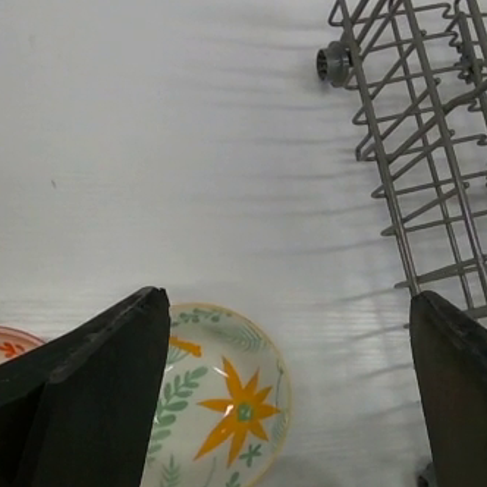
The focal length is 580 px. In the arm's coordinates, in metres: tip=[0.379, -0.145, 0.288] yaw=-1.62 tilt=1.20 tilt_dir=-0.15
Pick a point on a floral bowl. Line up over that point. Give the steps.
Floral bowl: pixel (223, 408)
Going straight down, the gripper lands at: (213, 370)
Gap right in the picture ≈ 0.007 m
Gap up in the picture ≈ -0.025 m
Picture right, in the arm's axes = (cos(yaw), sin(yaw)) = (cos(-1.62), sin(-1.62)) = (-0.049, -0.999)
Picture up, in the arm's axes = (-sin(yaw), cos(yaw)) = (0.999, -0.049)
Move = gap right * picture right + gap up * picture up = 0.007 * (-0.049, -0.999) + (-0.025) * (0.999, -0.049) = (-0.025, -0.006) m
Target = tip + move = (0.379, -0.145) + (-0.025, -0.006) = (0.354, -0.151) m
Length of the move = sqrt((-0.025)^2 + (-0.006)^2) = 0.026 m
Lined up already (within 0.02 m)? 0.026 >= 0.02, so no
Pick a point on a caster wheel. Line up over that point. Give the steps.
Caster wheel: pixel (333, 59)
Going straight down, the gripper lands at: (213, 370)
Gap right in the picture ≈ 0.079 m
Gap up in the picture ≈ 0.233 m
Picture right, in the arm's axes = (cos(yaw), sin(yaw)) = (cos(-1.62), sin(-1.62)) = (-0.049, -0.999)
Picture up, in the arm's axes = (-sin(yaw), cos(yaw)) = (0.999, -0.049)
Move = gap right * picture right + gap up * picture up = 0.079 * (-0.049, -0.999) + 0.233 * (0.999, -0.049) = (0.229, -0.090) m
Target = tip + move = (0.379, -0.145) + (0.229, -0.090) = (0.608, -0.235) m
Length of the move = sqrt(0.229^2 + (-0.090)^2) = 0.246 m
Lined up already (within 0.02 m)? 0.246 >= 0.02, so no
